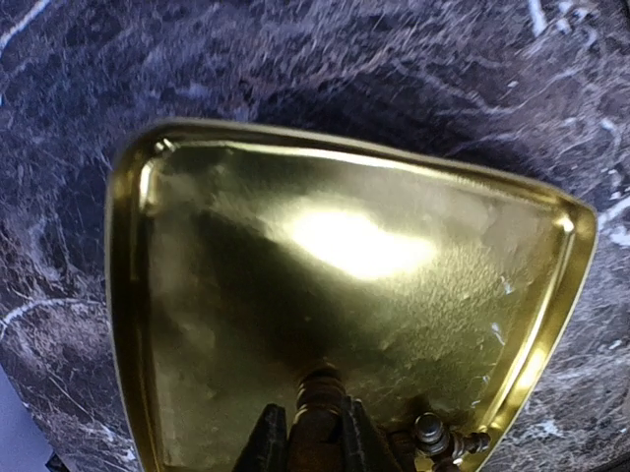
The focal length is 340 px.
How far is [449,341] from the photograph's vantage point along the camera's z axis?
0.136 m

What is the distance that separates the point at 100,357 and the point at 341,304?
0.154m

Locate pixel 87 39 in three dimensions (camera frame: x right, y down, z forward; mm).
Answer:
(-110, -99, 124)

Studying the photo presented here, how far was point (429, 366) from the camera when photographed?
0.140 m

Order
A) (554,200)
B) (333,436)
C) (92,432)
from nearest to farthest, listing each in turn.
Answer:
(333,436) < (554,200) < (92,432)

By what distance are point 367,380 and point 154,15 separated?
0.193 m

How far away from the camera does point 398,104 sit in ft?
0.387

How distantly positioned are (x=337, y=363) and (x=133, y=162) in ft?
0.415

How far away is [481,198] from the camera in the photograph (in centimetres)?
11.9

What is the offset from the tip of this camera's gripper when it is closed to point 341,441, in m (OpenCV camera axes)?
(0.006, -0.007, -0.024)

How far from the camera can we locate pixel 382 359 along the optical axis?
14.1cm

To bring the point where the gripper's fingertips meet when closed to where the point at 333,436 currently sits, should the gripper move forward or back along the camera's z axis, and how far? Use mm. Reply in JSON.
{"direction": "back", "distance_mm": 22}

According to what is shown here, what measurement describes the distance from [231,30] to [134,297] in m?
0.130

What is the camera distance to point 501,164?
0.118m

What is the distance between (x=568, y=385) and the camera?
14.0 cm

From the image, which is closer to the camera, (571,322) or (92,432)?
(571,322)

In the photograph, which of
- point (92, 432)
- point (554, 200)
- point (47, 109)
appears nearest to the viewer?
point (554, 200)

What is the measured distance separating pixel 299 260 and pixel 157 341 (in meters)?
0.089

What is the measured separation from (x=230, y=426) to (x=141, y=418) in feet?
0.207

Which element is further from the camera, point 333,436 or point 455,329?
point 455,329

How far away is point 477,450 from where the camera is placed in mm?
135

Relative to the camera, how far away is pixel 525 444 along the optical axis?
0.154 m

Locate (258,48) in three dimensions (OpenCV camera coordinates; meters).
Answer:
(-0.019, -0.074, 0.119)

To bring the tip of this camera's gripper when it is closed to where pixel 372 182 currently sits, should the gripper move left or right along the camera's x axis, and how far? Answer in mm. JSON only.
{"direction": "right", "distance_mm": 22}

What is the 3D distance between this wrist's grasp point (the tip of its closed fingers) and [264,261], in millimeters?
65

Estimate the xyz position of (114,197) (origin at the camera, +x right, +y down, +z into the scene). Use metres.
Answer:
(-0.086, -0.018, 0.135)

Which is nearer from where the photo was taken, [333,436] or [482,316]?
[333,436]
